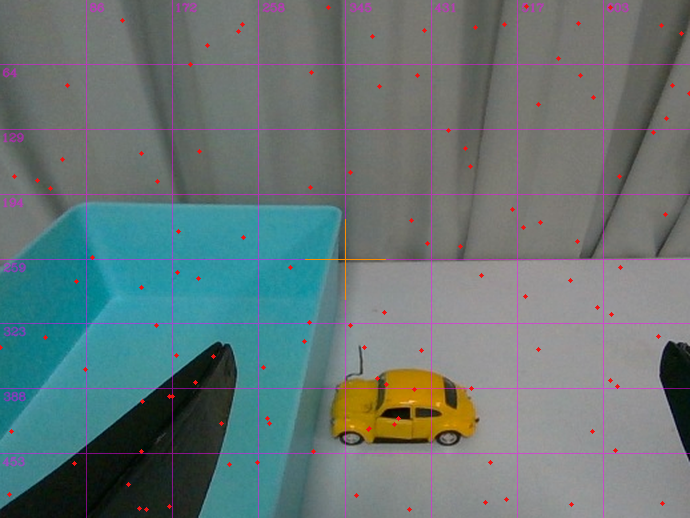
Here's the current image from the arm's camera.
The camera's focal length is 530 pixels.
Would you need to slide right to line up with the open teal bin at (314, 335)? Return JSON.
{"estimate": false}
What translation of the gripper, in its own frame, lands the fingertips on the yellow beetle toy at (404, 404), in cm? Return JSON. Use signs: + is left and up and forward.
{"left_cm": 0.1, "up_cm": -21.3, "forward_cm": 18.0}
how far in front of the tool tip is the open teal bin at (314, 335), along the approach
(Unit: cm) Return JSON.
{"estimate_cm": 17.8}
